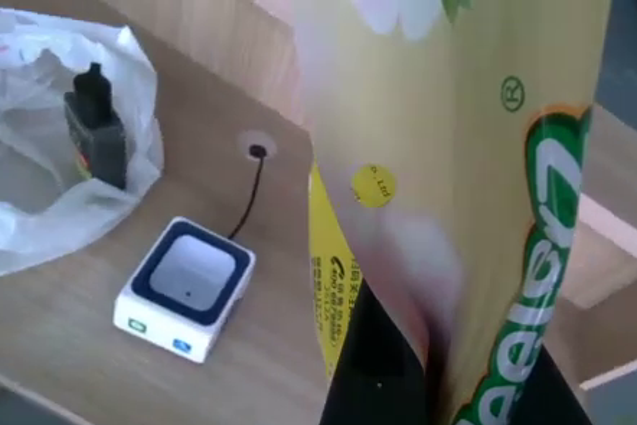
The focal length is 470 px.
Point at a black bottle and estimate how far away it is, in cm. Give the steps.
Pixel: (97, 128)
Edge pixels: (82, 74), (110, 184)
Apparent span = sqrt((110 - 82)**2 + (184 - 74)**2) = 114 px
Real span ~ 10.9 cm
Depth = focal length * real span / apparent span = 470 * 10.9 / 114 = 44.9 cm
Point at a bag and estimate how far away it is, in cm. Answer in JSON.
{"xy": [16, 211], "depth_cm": 39.1}
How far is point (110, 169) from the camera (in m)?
0.479
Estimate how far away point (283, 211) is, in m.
0.597
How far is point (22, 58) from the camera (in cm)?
47.7
